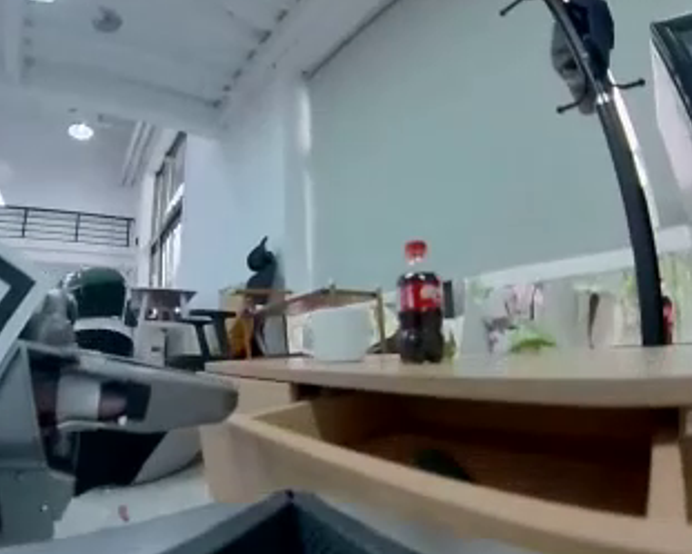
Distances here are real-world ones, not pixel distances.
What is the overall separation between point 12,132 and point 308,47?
732.0cm

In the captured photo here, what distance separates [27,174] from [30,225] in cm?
112.9

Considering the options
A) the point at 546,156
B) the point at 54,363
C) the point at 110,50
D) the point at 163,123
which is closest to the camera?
the point at 54,363

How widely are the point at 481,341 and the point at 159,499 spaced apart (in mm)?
1206

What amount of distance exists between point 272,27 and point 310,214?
162.1cm

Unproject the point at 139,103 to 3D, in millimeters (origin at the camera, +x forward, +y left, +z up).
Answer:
(2653, 1842, 1680)

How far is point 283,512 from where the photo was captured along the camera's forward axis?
0.290 ft

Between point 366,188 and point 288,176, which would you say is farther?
point 288,176

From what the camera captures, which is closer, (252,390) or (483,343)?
(252,390)

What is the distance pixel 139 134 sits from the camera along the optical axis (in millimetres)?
5861

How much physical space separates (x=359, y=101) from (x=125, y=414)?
2.283 meters

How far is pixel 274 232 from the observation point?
2228 mm

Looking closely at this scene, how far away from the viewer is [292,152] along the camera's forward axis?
7.650 feet

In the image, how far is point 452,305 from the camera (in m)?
1.483

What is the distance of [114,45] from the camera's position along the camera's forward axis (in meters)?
2.173

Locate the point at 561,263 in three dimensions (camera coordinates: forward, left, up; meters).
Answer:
(1.158, -0.790, 0.067)

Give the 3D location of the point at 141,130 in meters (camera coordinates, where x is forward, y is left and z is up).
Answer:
(5.772, 3.916, 3.046)

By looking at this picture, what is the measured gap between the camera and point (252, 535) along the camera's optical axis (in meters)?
0.075

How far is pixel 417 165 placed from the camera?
1695 millimetres

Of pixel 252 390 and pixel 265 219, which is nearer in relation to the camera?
pixel 252 390

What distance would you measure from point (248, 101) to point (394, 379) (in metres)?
3.230

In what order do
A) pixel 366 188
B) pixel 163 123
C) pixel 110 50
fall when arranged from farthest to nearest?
pixel 163 123
pixel 110 50
pixel 366 188

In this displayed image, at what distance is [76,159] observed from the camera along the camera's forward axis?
614.6 centimetres
